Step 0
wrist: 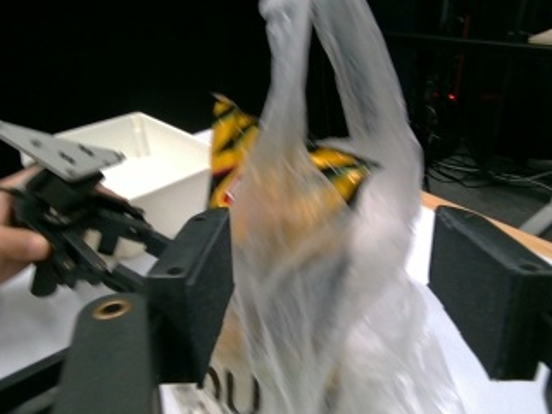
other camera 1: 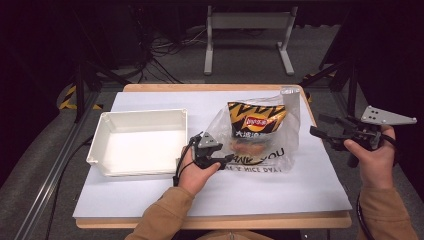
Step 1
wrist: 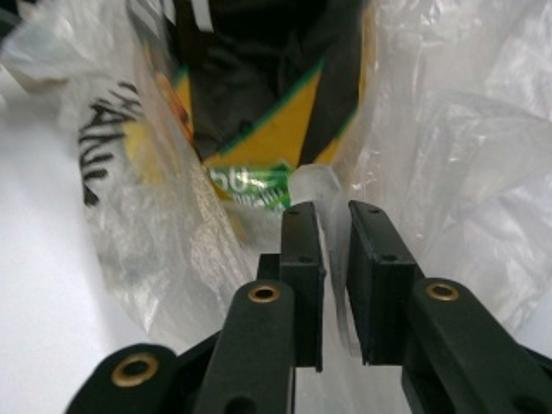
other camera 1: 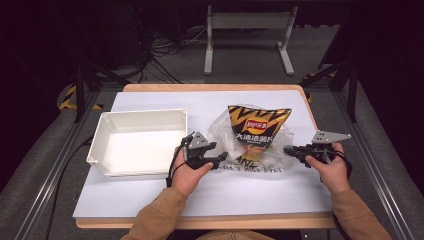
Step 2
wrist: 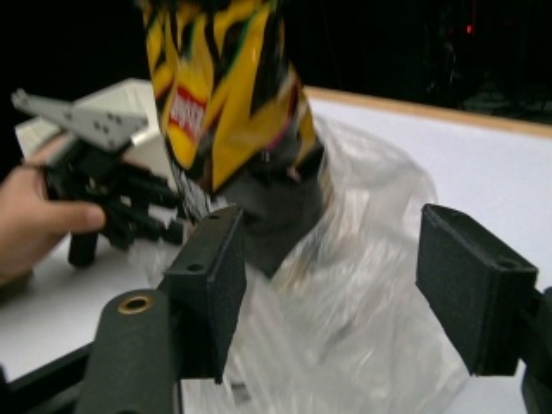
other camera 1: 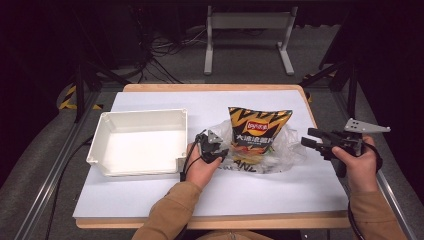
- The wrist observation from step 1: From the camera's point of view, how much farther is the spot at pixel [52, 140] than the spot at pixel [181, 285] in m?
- By about 0.11 m.
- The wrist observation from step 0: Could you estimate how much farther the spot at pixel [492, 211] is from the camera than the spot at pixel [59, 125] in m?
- My estimate is 0.60 m.
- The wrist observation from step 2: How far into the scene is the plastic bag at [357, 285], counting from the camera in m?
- Roughly 0.26 m from the viewpoint.
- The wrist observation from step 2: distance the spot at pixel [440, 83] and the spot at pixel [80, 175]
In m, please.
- The distance is about 1.82 m.
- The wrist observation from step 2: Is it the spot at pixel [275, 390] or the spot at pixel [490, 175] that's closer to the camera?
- The spot at pixel [275, 390], I think.
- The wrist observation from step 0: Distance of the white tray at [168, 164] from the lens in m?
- Around 0.65 m.
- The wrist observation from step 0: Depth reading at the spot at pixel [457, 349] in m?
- It's about 0.31 m away.
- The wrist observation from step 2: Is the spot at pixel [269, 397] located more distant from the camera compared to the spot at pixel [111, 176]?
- no
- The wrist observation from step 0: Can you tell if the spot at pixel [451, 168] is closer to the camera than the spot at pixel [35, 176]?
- no
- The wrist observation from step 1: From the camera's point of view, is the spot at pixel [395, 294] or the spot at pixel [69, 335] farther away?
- The spot at pixel [69, 335] is farther.
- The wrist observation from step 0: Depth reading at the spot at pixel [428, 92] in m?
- Roughly 1.87 m.
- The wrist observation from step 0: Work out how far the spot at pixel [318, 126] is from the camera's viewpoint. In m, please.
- I'd estimate 1.70 m.
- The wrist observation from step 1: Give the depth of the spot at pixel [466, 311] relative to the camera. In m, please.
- Close to 0.06 m.
